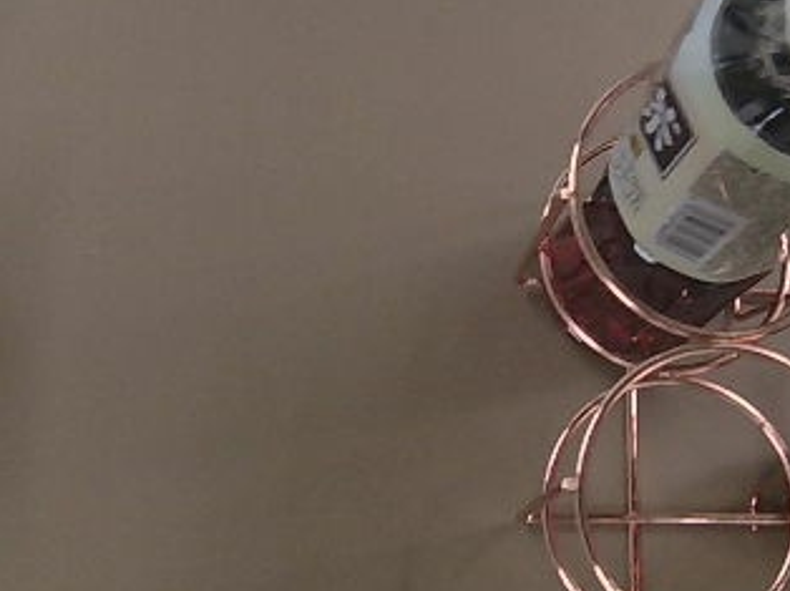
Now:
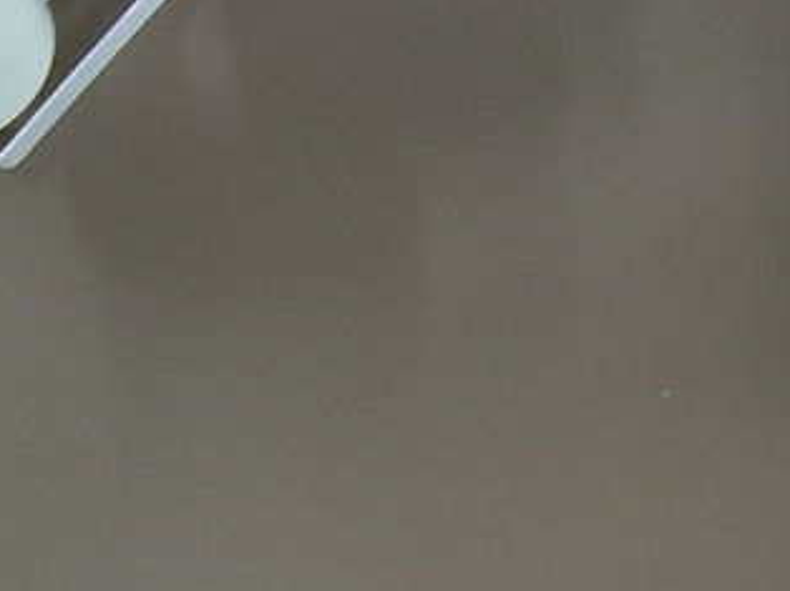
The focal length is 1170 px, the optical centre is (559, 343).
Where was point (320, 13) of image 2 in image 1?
out of view
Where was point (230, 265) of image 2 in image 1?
out of view
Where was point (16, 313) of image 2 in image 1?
out of view
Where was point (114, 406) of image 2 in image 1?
out of view
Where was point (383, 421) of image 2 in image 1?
out of view
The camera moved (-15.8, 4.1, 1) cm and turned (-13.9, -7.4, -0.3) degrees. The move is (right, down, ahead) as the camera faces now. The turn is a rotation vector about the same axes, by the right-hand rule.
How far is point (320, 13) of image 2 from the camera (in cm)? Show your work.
Same point in image 1: out of view, so can't triangulate
Depth by eye ~ 40.7 cm
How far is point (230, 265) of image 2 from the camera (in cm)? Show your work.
Same point in image 1: out of view, so can't triangulate
Depth by eye ~ 40.6 cm
